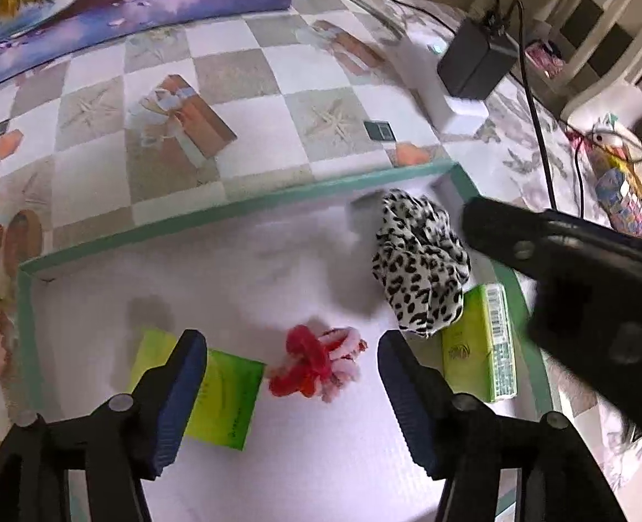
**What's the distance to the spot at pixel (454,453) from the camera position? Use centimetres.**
6.7 centimetres

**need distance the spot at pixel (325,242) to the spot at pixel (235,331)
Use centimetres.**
7.7 centimetres

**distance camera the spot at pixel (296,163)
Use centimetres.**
22.8 centimetres

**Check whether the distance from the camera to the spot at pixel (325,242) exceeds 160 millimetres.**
yes

